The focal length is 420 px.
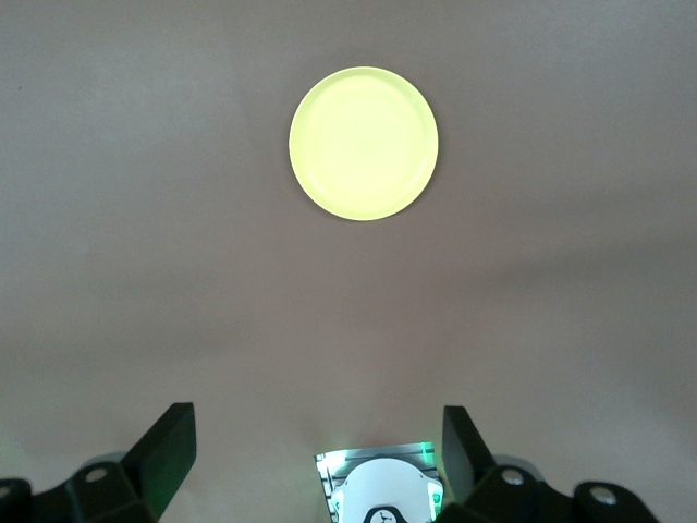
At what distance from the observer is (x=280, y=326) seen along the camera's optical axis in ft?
2.047

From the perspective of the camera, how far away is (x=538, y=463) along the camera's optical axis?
68.3cm

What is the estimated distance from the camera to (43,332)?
25.38 inches

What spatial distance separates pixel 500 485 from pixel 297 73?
1.680ft

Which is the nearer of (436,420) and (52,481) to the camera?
(436,420)

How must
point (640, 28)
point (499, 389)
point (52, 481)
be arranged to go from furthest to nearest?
point (52, 481)
point (499, 389)
point (640, 28)

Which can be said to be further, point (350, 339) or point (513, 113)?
point (350, 339)

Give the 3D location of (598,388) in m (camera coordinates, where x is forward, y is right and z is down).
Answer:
(0.633, 0.375, 0.190)

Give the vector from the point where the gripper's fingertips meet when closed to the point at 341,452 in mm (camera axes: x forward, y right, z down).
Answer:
(530, -6, 254)

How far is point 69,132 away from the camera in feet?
1.798

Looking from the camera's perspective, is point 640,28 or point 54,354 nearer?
point 640,28

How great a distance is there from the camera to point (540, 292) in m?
0.590

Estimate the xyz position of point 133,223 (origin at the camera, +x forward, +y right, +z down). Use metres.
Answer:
(0.583, -0.303, -0.055)

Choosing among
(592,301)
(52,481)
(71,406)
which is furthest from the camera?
(52,481)

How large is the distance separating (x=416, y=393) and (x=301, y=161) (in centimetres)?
38.7

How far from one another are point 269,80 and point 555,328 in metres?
0.517

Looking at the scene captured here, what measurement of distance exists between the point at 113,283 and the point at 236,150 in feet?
0.900

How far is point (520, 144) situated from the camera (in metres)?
0.528

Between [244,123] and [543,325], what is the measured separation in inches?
19.59

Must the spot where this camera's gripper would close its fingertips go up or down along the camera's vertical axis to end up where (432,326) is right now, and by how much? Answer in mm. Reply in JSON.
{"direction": "down", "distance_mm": 32}

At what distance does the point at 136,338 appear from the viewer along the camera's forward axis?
64.1 centimetres

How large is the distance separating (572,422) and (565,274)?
25.1 centimetres

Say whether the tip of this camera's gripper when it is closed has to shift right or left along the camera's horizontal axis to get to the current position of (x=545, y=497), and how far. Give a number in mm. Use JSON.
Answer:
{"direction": "right", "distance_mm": 58}

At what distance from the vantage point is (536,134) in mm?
523

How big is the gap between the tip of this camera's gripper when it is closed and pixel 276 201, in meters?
0.435

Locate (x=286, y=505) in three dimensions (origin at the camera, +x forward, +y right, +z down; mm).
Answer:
(737, -113, 426)

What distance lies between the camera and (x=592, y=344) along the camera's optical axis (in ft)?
2.006
